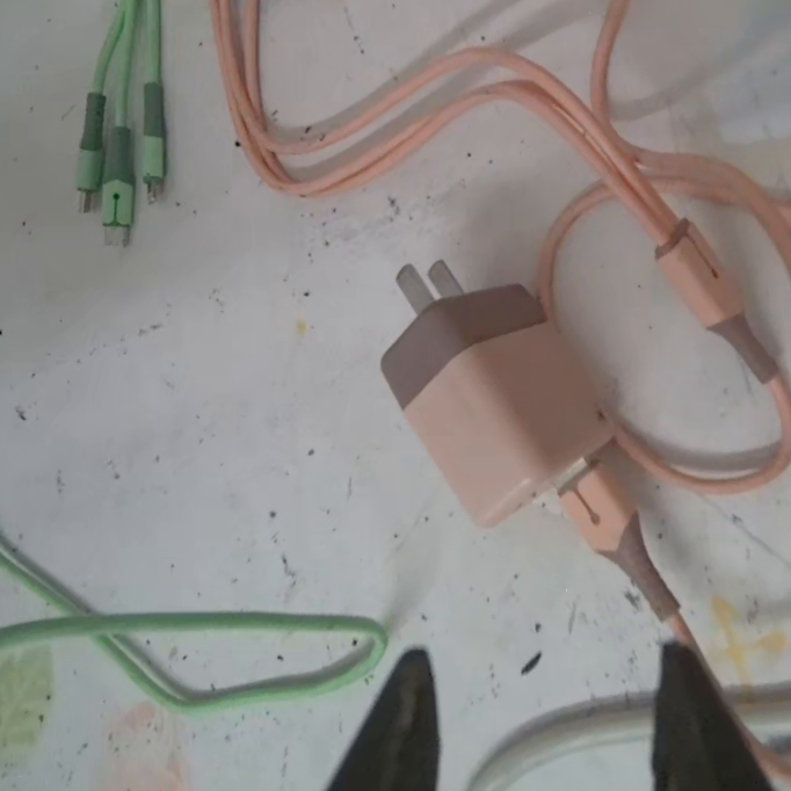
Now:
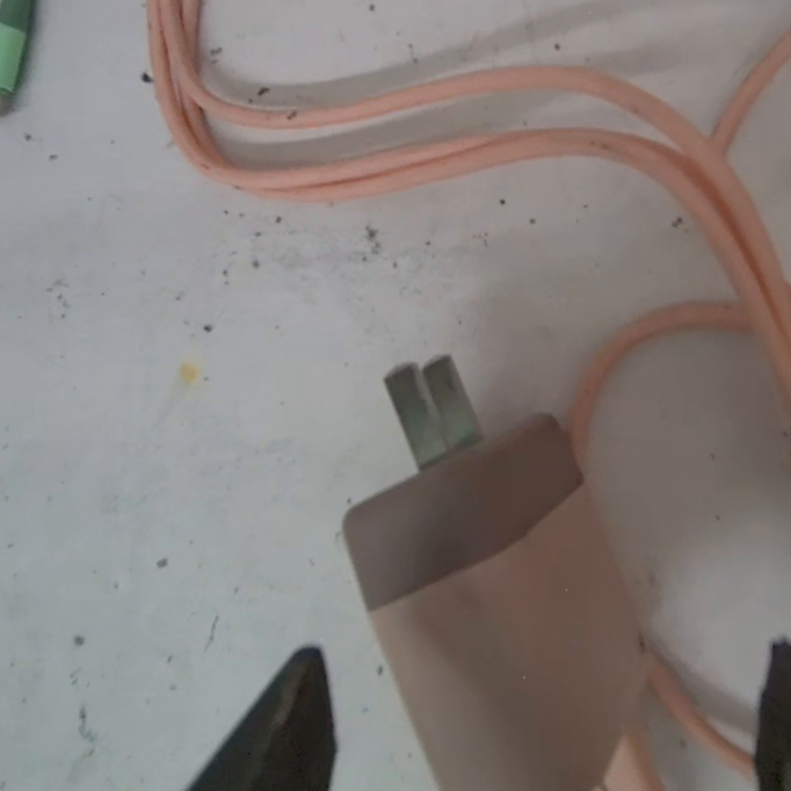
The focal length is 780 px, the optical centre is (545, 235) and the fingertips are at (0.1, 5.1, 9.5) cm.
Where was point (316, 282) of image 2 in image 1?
[365, 244]
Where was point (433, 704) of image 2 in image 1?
[447, 455]
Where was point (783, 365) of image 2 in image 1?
[634, 198]
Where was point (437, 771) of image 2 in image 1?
[460, 497]
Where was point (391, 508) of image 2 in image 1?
[404, 344]
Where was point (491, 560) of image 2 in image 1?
[461, 354]
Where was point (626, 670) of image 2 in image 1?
[586, 425]
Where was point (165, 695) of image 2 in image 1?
[329, 535]
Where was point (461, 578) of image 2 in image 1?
[445, 370]
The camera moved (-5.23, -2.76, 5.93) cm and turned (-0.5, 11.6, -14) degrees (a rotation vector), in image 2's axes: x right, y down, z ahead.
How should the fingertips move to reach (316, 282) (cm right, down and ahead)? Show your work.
In image 1: (365, 244)
Lens distortion: small
Without the rotation = (365, 244) rotated by (0.5, -11.6, 14) degrees = (194, 171)
Parallax in x = 194 - 316 = -122 px
Pixels from centre = 194 - 545 = -351 px
Depth = (focal length * move right - pixels from centre * move ahead) / parallax = (780 * (-5.23) - (-351) * 5.93) / (-122) = (-4079.4 - (-2081.43)) / (-122) = -1997.97 / (-122) = 16.4 cm
Right of the camera = (x - centre x) * depth / focal length = (316 - 545) * 16.4 / 780 = -4.8 cm
Down from the camera = (y - centre y) * depth / focal length = (282 - 235) * 16.4 / 780 = 1.0 cm
From the fingertips = (right, down, depth) - fingertips = (-4.8, 1.0, 16.4) - (0.1, 5.1, 9.5) = (-4.9, -4.1, 6.9) cm
Would closing now pinch that exact spot? no
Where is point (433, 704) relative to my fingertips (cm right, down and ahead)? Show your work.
In image 1: (447, 455)
Lens distortion: small
Without the rotation = (447, 455) rotated by (0.5, -11.6, 14) degrees = (229, 408)
Parallax in y = 408 - 704 = -296 px
Pixels from centre = 408 - 235 = 173 px
Depth = (focal length * move down - pixels from centre * move ahead) / parallax = (780 * (-2.76) - 173 * 5.93) / (-296) = (-2152.8 - 1025.89) / (-296) = -3178.69 / (-296) = 10.7 cm
Right of the camera ~ -1.5 cm
Down from the camera ~ 6.0 cm
From the fingertips = (right, down, depth) - fingertips = (-1.5, 6.0, 10.7) - (0.1, 5.1, 9.5) = (-1.6, 0.9, 1.2) cm
Would closing now pinch that exact spot? maybe
